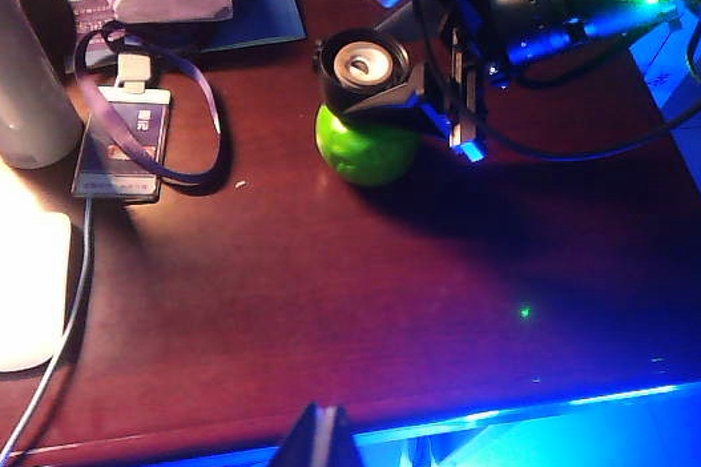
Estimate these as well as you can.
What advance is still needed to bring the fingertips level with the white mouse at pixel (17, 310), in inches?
9.4 in

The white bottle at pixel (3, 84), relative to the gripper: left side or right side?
left

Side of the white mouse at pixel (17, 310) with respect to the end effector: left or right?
left

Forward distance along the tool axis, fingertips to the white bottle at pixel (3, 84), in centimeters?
30.6 cm

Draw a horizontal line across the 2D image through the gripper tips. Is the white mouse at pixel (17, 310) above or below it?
above

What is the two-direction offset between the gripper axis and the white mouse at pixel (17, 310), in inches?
left: 9.2 in and down: 7.6 in

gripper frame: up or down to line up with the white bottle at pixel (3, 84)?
down

